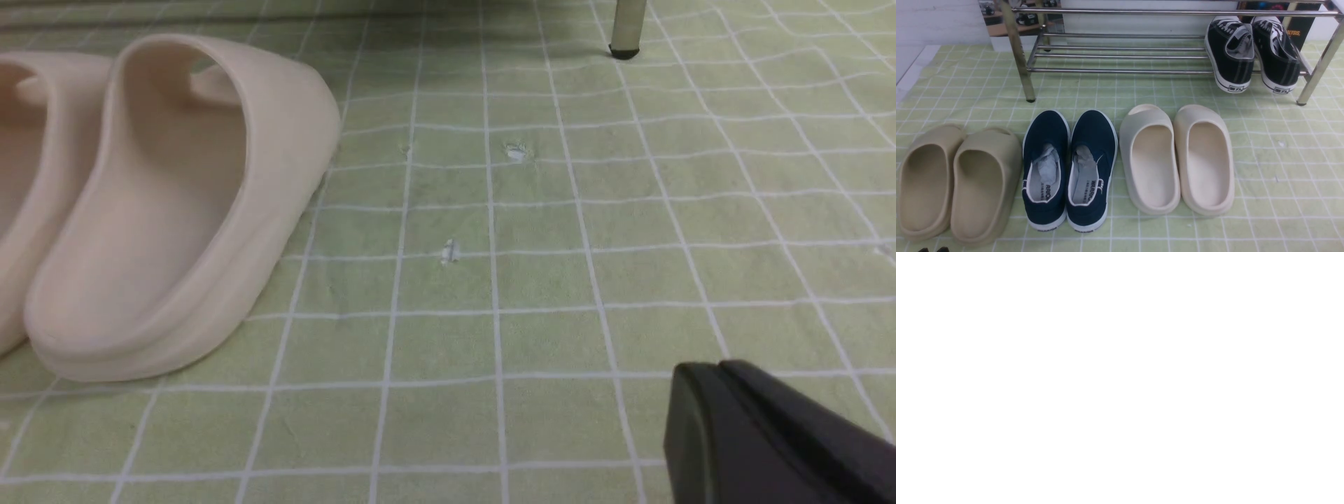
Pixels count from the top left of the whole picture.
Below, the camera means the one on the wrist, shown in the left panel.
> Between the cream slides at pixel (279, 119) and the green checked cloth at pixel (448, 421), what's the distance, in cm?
18.5 cm.
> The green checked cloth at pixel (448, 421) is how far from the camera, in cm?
26.0 cm.
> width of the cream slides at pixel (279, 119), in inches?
4.0 in.
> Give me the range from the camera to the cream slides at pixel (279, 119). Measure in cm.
33.9 cm.
